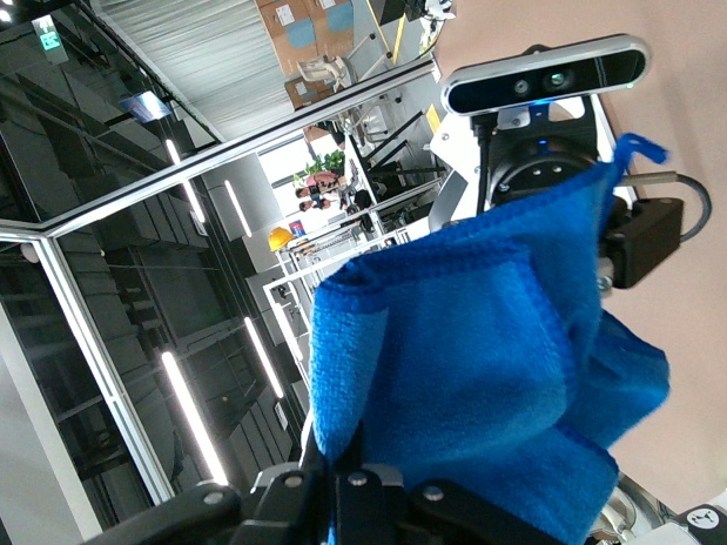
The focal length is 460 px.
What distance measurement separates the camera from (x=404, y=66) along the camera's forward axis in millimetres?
1173

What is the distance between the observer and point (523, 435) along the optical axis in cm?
15.7

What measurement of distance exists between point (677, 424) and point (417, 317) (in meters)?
0.89

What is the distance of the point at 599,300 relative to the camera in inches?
6.55

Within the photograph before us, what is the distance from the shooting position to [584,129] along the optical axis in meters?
0.26

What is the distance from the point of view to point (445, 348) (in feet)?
0.51

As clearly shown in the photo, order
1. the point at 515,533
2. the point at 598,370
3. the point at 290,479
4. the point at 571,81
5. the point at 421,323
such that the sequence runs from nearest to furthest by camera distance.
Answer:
1. the point at 515,533
2. the point at 290,479
3. the point at 421,323
4. the point at 598,370
5. the point at 571,81

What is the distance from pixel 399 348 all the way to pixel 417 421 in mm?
26

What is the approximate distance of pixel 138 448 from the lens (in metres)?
1.25

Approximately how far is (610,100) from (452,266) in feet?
2.08

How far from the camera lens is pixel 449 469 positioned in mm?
156

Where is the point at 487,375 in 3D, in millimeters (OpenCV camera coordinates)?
(43, 36, 156)

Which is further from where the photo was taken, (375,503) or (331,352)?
(331,352)

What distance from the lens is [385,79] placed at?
1173mm

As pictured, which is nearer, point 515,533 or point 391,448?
point 515,533

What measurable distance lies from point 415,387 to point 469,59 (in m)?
1.04

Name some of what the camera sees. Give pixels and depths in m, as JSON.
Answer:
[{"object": "cloth", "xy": [482, 360], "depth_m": 0.156}]

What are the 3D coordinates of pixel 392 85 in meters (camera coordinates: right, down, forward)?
(0.076, -0.488, 1.185)
